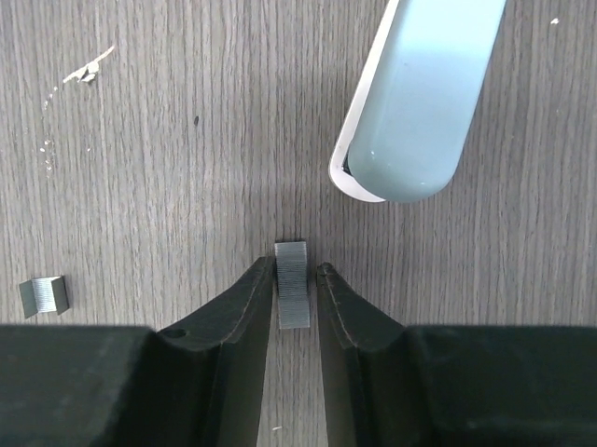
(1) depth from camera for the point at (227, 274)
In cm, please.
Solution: The camera is 15 cm from the point at (227, 274).
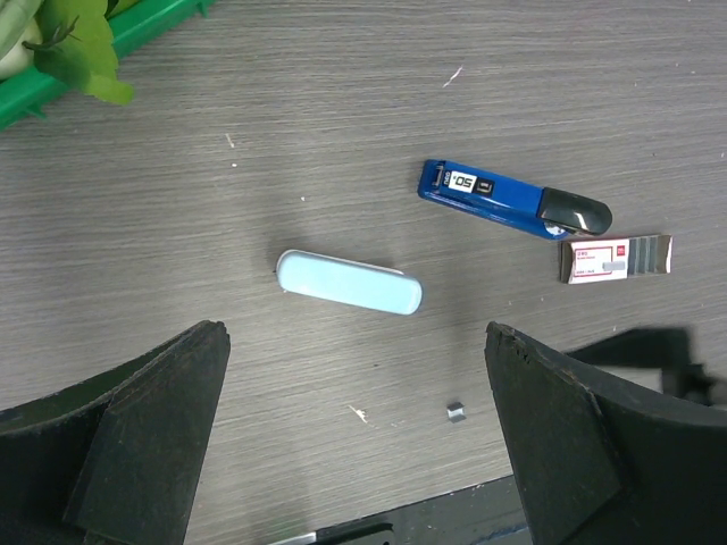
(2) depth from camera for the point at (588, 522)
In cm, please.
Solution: The camera is 8 cm from the point at (588, 522).
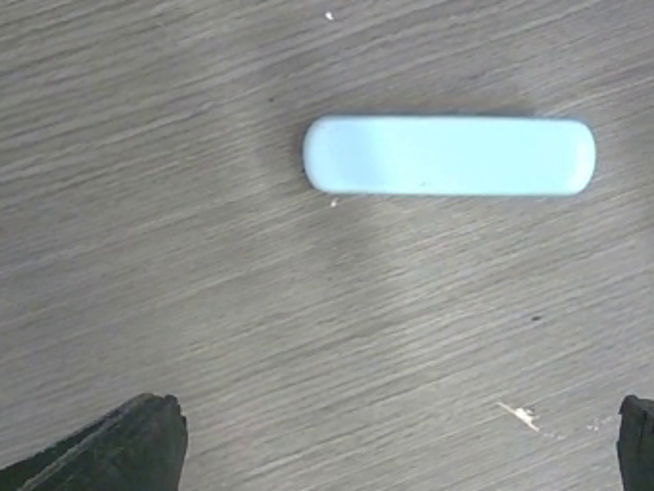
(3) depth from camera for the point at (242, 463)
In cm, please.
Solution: The camera is 32 cm from the point at (242, 463).
